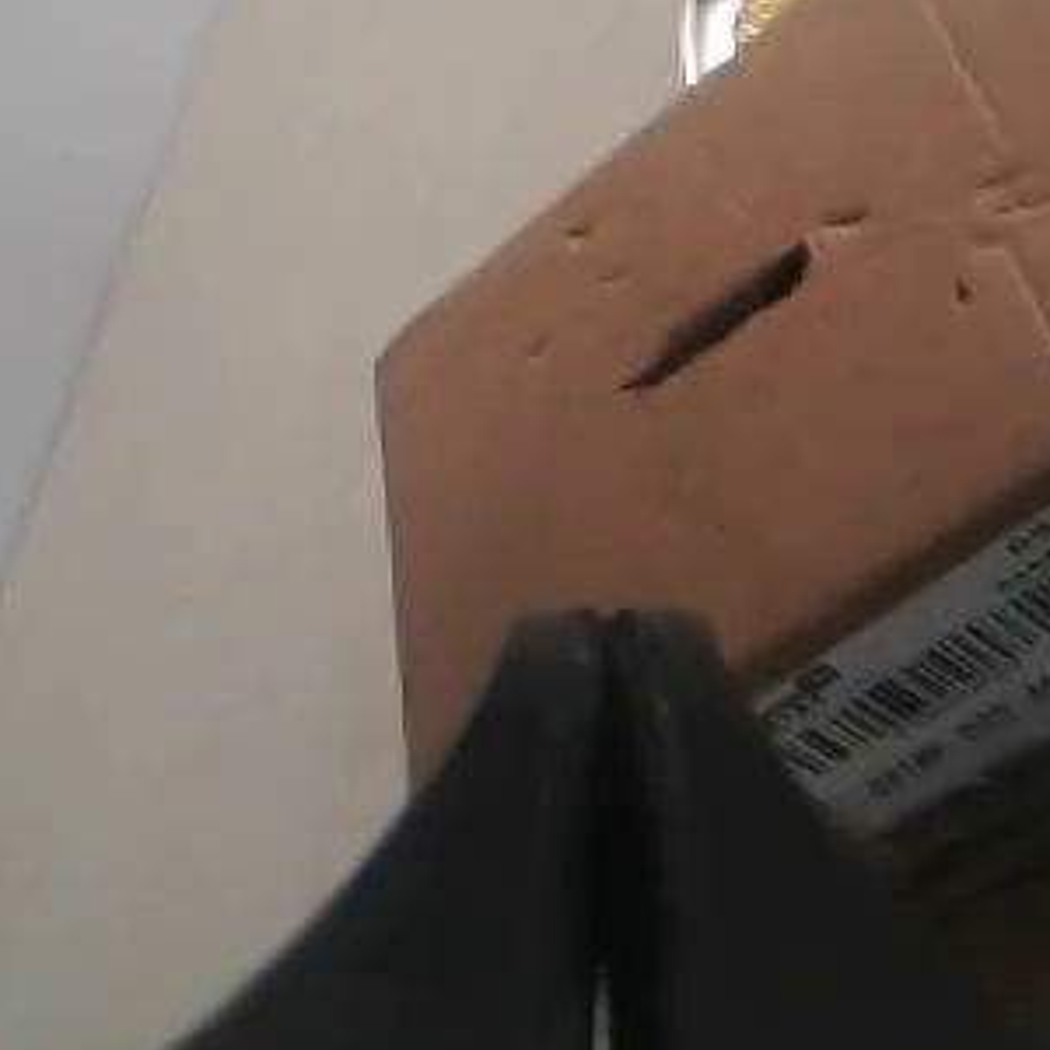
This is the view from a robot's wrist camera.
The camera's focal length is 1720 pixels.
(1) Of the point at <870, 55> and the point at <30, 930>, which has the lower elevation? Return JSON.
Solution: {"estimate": "point at <30, 930>"}
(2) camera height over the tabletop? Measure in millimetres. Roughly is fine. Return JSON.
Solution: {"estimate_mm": 308}
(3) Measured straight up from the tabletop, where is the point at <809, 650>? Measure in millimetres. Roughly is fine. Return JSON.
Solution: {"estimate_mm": 101}
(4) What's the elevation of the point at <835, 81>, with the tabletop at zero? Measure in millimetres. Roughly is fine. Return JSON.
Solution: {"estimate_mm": 104}
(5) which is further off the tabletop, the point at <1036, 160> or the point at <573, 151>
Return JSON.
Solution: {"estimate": "point at <1036, 160>"}
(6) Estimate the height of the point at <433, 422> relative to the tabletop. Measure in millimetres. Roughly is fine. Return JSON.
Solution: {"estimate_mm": 106}
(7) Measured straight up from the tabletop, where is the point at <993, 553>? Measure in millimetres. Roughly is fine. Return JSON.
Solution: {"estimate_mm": 97}
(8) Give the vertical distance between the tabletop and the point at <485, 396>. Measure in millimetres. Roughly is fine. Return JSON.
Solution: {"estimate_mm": 105}
